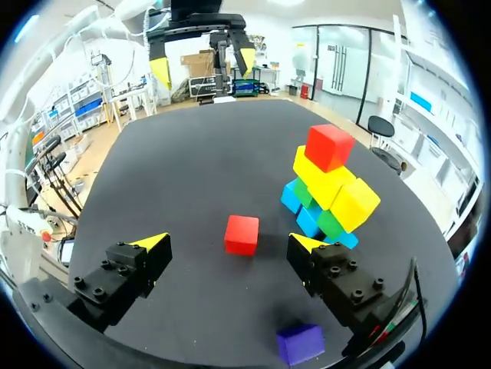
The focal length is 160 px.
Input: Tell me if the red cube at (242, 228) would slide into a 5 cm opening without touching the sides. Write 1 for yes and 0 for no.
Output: 1
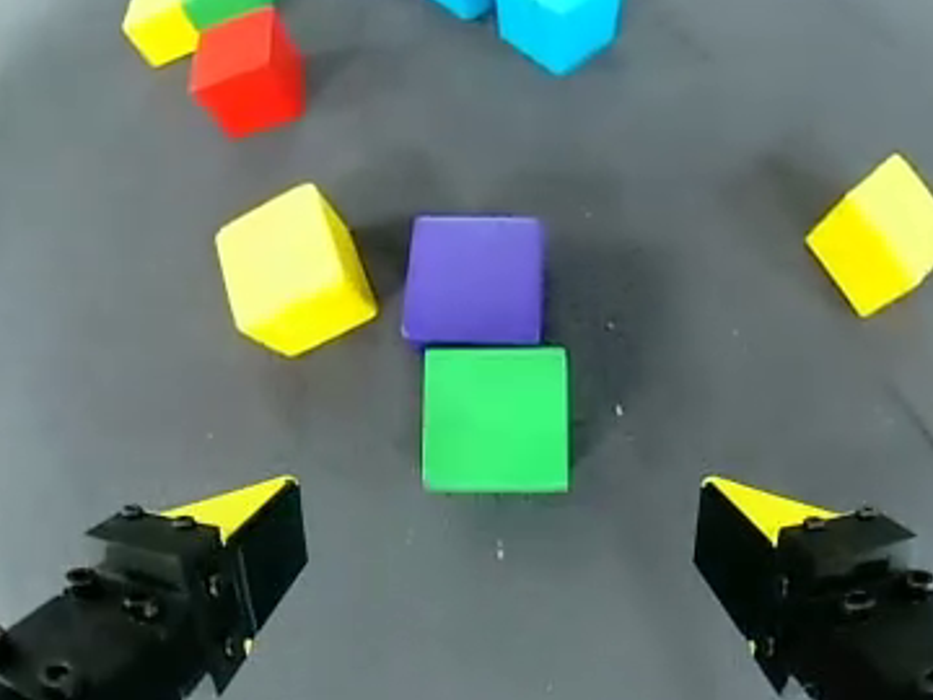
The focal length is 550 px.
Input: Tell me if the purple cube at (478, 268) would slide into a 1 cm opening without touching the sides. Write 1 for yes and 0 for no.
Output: 0
